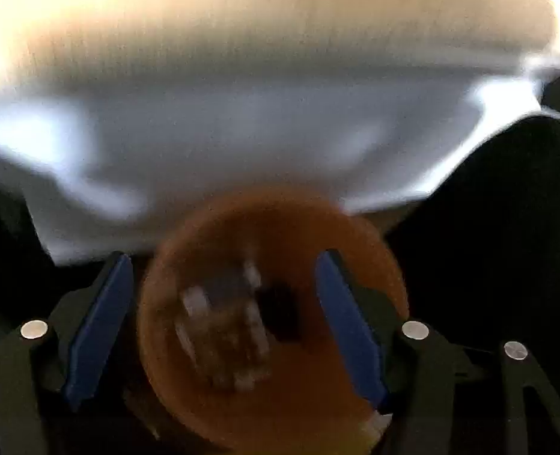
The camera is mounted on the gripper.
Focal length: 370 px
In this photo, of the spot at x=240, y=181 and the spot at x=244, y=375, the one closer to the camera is the spot at x=240, y=181.
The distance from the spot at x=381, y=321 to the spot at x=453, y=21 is 14.9 cm.
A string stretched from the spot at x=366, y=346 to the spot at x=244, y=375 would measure 46.3 cm.
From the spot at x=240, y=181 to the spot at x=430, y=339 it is 27.0 cm.
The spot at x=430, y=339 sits 7.7 cm from the camera.
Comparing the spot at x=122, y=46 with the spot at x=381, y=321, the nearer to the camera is the spot at x=381, y=321.
